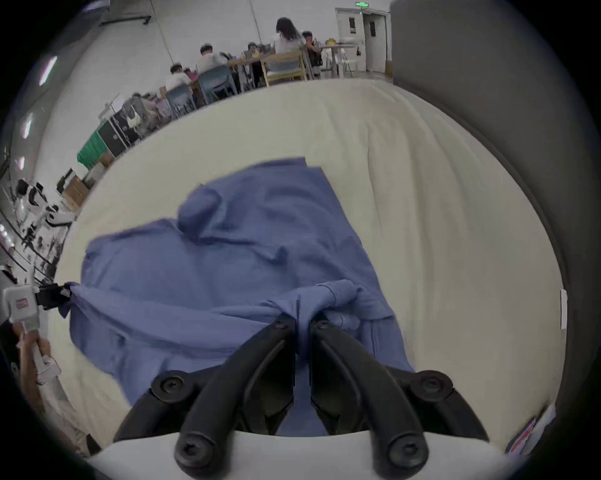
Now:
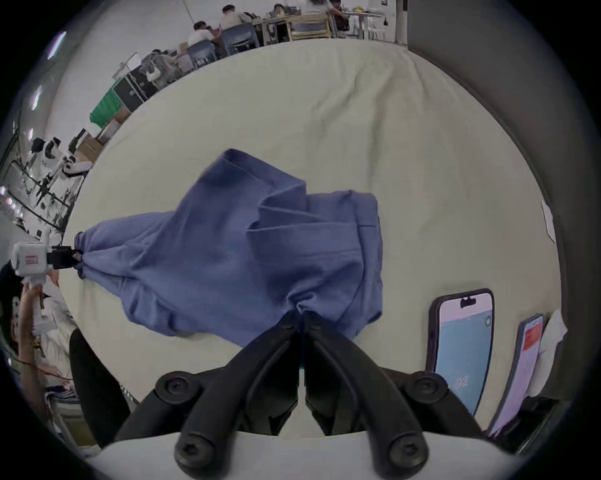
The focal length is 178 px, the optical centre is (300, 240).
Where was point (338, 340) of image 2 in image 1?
on the gripper
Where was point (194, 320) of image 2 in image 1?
moved
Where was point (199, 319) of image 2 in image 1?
moved
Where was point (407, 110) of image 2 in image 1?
[450, 250]
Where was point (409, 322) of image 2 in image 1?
out of view
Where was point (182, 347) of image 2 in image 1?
out of view
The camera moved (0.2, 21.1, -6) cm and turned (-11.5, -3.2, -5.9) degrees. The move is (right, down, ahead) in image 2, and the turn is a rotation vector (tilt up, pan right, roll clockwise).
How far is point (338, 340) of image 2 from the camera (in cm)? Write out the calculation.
Same point in image 1: it moves with the camera, so can't triangulate
Depth ≈ 7.8 cm
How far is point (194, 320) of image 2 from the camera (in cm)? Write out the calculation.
Same point in image 1: it moved, so can't triangulate
Depth ≈ 11.1 cm
